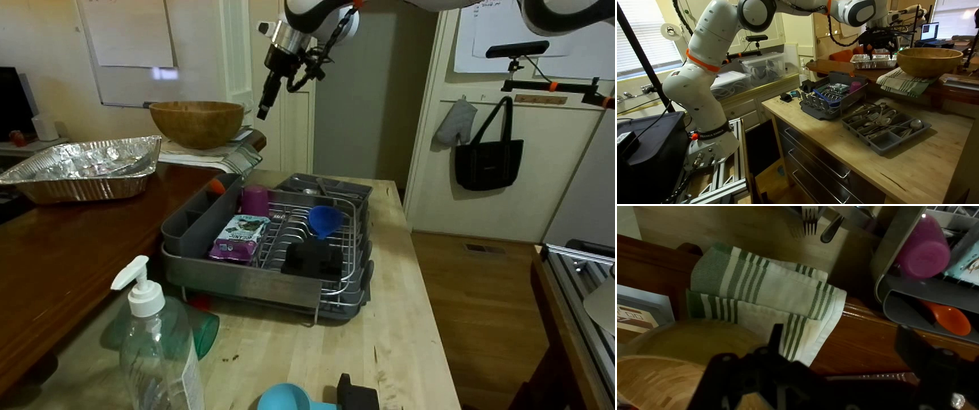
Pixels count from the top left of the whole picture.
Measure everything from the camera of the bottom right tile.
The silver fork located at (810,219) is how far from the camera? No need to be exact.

35 cm

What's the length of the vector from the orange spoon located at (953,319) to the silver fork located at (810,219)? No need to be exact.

27 cm

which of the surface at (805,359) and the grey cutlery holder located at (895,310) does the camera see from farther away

the surface at (805,359)

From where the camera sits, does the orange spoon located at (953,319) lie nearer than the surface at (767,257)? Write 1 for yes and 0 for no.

1

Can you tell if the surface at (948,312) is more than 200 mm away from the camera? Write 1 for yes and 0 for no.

1

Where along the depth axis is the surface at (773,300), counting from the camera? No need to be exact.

33 cm

